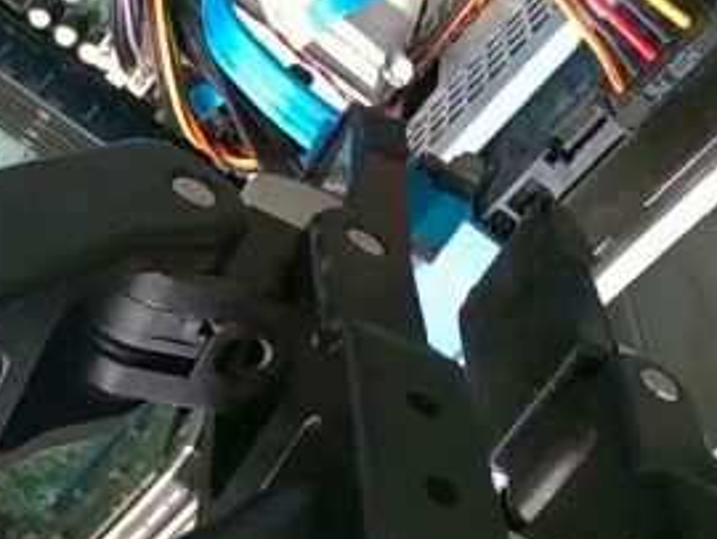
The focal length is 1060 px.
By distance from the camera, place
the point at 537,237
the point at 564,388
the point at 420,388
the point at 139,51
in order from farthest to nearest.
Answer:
the point at 139,51 → the point at 537,237 → the point at 564,388 → the point at 420,388

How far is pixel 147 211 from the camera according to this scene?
0.102m

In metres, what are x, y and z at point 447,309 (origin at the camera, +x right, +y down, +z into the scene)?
(0.018, 0.008, 0.208)

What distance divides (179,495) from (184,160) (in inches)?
9.57

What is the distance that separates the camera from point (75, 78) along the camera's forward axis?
0.329m

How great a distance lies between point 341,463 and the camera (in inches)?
3.24

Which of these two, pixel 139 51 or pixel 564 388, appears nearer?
pixel 564 388

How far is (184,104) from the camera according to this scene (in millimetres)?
296

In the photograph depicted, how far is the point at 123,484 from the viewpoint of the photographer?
35.6 centimetres

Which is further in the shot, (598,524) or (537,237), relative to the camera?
(537,237)

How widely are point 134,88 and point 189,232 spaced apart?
226 mm

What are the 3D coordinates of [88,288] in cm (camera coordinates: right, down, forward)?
(-2.4, 0.2, 9.5)

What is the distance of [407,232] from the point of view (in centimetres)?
12.3

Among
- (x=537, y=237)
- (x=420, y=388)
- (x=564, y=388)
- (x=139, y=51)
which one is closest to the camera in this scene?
(x=420, y=388)

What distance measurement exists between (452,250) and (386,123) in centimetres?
5.7

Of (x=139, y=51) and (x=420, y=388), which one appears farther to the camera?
(x=139, y=51)

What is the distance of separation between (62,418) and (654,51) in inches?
4.75

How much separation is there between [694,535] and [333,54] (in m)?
0.269

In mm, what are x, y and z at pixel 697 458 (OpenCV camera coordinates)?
(36, 20, 111)

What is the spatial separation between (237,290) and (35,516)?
0.374 meters

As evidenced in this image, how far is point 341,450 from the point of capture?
0.274 feet

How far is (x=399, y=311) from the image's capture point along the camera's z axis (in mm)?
107

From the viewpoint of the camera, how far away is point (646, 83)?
0.182m
